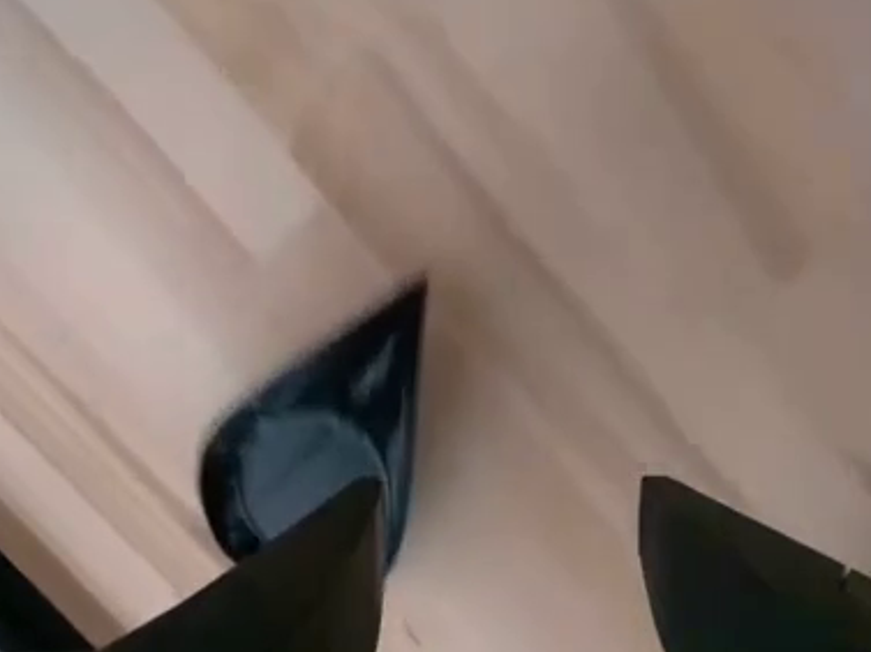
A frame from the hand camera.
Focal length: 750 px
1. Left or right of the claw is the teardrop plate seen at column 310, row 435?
Left.
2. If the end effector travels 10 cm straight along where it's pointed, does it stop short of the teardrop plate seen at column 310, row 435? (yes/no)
No.
